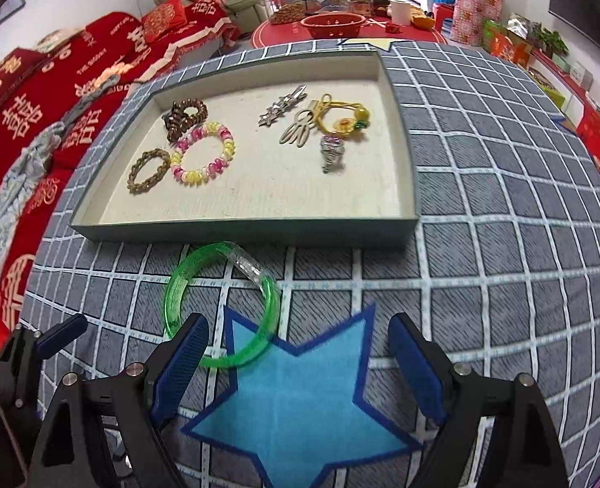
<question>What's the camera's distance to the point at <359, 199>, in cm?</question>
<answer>16.1 centimeters</answer>
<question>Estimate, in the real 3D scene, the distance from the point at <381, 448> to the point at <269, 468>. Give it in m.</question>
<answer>0.061 meters</answer>
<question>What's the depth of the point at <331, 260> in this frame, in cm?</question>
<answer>14.6 centimeters</answer>
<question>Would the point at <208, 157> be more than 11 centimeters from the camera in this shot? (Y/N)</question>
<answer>Y</answer>
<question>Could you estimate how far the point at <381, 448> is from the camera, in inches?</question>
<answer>3.8 inches</answer>
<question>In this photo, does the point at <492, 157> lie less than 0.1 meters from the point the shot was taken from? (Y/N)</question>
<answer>N</answer>
